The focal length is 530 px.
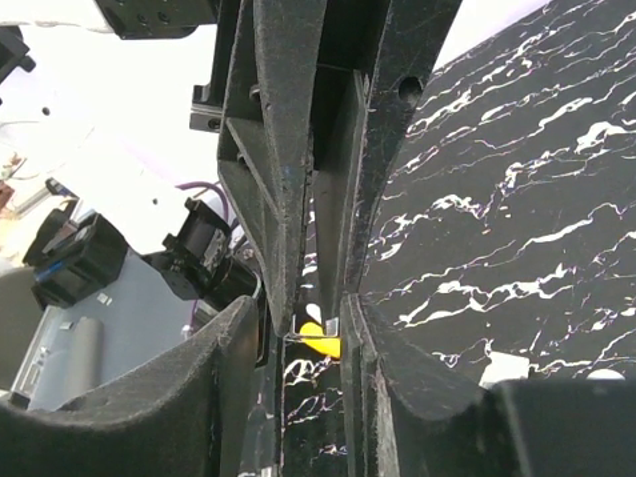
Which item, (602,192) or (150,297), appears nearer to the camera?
(602,192)

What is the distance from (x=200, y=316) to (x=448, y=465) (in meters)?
0.651

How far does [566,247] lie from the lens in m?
0.418

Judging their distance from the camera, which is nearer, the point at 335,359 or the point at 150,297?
the point at 335,359

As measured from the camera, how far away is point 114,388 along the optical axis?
81 mm

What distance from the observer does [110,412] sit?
6.4 cm

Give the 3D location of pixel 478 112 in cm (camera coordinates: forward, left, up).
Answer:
(59.0, -18.1, 14.2)

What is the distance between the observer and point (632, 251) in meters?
0.382

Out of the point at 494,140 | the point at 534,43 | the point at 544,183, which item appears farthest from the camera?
the point at 534,43

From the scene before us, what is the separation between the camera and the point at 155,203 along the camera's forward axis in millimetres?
507

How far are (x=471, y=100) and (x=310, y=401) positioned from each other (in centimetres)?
38.6

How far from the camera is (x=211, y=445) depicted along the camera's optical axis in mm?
86

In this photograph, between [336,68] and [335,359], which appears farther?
[335,359]

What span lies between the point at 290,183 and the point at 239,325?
0.054 metres

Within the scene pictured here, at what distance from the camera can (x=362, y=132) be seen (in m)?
0.161

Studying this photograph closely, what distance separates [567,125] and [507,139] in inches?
2.33

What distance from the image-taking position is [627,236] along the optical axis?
1.288 feet

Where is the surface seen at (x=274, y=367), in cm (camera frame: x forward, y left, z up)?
(53.9, 4.5, -13.2)

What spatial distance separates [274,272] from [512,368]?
26.6cm

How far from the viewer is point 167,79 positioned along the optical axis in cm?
76.1

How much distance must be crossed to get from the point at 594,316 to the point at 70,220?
32.18 inches

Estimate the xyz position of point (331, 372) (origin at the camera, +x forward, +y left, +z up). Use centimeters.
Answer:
(48.6, -1.2, -12.5)

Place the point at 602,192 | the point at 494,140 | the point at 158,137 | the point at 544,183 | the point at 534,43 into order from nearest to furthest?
the point at 602,192 → the point at 544,183 → the point at 494,140 → the point at 534,43 → the point at 158,137
